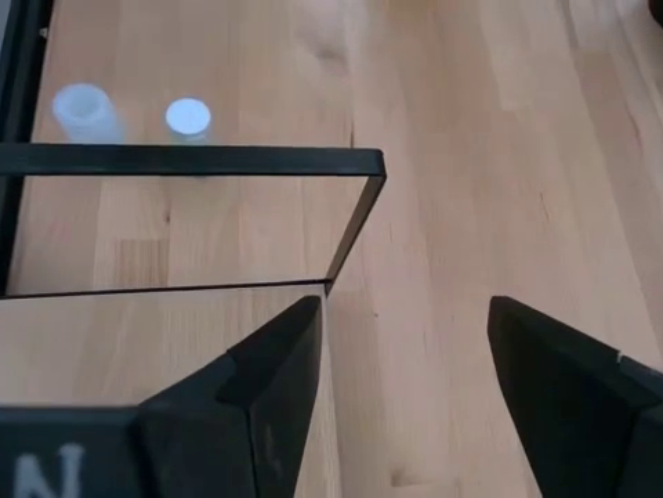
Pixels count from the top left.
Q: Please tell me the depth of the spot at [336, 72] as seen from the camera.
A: Its depth is about 39.0 centimeters.
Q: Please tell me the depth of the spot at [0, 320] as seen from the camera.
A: Its depth is about 24.5 centimeters.
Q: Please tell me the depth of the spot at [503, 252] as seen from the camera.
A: Its depth is about 35.7 centimeters.
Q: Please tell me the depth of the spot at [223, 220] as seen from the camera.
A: Its depth is about 33.1 centimeters.
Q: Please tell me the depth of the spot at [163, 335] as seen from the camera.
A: Its depth is about 25.5 centimeters.
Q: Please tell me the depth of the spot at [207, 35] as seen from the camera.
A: Its depth is about 38.4 centimeters.
